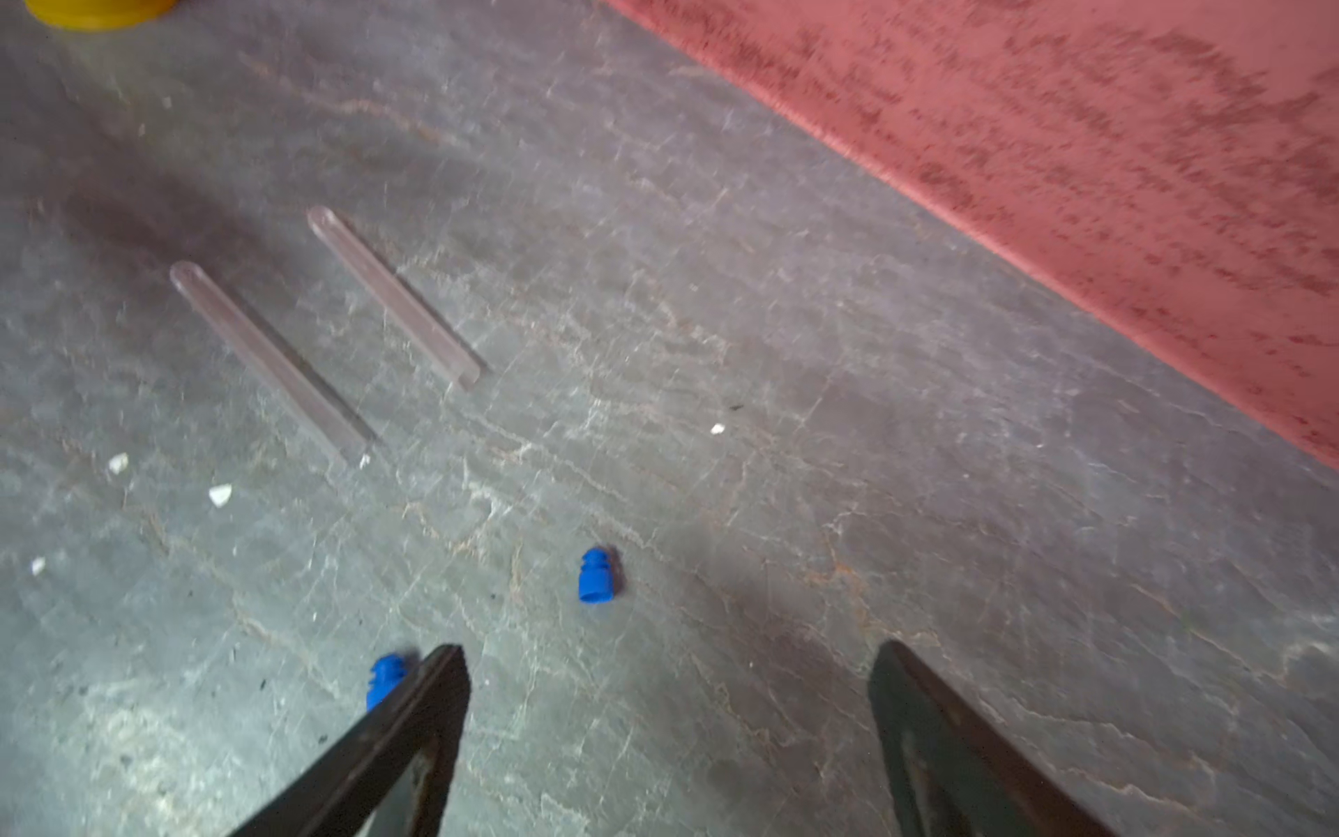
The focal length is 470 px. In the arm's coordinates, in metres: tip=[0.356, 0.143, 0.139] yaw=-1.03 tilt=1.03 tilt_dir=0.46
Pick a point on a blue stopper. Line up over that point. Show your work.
Blue stopper: at (597, 577)
Spot straight below the gripper: (622, 707)
Error right in the image ≈ -0.014 m
Error up in the image ≈ 0.046 m
Image right, in the arm's axes = (cos(yaw), sin(yaw)) = (cos(-1.03), sin(-1.03)) = (0.515, -0.857)
Image up, in the arm's axes = (-sin(yaw), cos(yaw)) = (0.857, 0.515)
Move = error right * image right + error up * image up = -0.014 * (0.515, -0.857) + 0.046 * (0.857, 0.515) = (0.032, 0.036) m
Target = tip + move = (0.356, 0.143) + (0.032, 0.036) = (0.388, 0.179) m
Length of the move = sqrt(0.032^2 + 0.036^2) = 0.048 m
Already lined up (within 0.02 m)? 0.048 >= 0.02, so no
